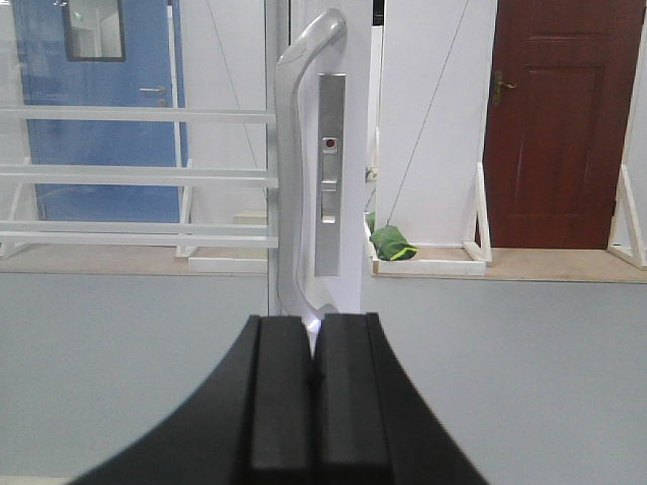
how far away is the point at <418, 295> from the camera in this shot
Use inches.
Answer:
88.0 in.
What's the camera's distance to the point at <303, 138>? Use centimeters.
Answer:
50.5 cm.
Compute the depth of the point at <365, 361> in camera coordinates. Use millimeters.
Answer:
99 mm.
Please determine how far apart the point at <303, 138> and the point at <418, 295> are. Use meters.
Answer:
1.816 m.
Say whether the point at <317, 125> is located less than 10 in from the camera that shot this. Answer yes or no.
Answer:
No.
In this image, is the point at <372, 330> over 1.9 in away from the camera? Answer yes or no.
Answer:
Yes.
